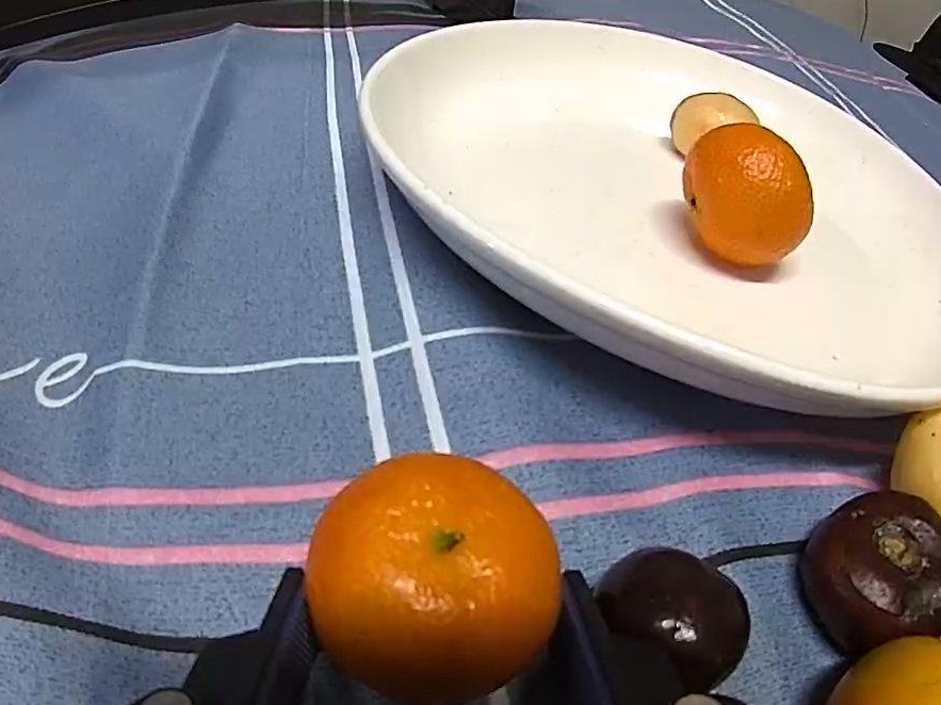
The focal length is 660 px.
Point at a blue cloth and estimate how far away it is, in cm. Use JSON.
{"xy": [83, 362], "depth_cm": 15.4}
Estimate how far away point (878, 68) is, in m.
0.396
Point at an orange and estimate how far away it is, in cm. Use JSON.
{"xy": [432, 563], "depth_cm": 9.8}
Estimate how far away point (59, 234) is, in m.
0.188
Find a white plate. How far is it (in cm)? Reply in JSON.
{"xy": [526, 141], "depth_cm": 23.6}
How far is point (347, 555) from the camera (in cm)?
10.1
